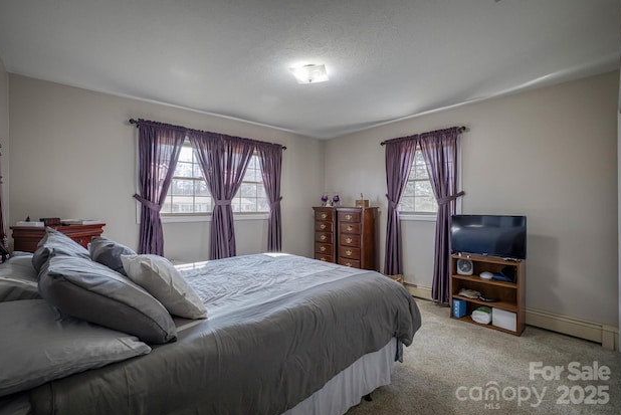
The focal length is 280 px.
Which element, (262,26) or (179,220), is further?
(179,220)

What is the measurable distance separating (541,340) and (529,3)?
2.98m

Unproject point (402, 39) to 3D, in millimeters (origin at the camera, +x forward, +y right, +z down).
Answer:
(2159, 717, -1308)

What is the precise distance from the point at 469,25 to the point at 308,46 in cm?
119

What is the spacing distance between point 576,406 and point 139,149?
4.68m

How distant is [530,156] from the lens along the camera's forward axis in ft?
10.3

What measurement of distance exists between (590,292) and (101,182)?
5.37m

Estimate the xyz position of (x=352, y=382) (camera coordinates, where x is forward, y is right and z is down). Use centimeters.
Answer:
(178, 27, 112)

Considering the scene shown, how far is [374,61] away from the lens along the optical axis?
249cm

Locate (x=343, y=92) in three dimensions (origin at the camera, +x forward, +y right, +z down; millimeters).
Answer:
(3213, 378, -1327)

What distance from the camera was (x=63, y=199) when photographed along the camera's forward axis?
3.00 meters

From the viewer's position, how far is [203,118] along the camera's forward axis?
3972 millimetres

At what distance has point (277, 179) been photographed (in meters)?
4.67

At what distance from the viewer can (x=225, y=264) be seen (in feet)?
8.71

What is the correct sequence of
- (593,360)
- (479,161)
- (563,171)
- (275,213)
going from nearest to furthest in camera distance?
(593,360)
(563,171)
(479,161)
(275,213)

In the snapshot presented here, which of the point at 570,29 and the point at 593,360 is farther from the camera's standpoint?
the point at 593,360

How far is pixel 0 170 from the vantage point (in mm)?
2282

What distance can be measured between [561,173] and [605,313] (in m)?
1.43

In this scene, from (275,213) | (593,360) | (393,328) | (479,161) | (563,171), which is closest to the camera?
(393,328)

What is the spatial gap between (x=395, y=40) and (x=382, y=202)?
268 centimetres

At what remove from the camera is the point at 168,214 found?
373cm

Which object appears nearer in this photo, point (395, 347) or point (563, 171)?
point (395, 347)

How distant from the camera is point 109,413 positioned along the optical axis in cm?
89
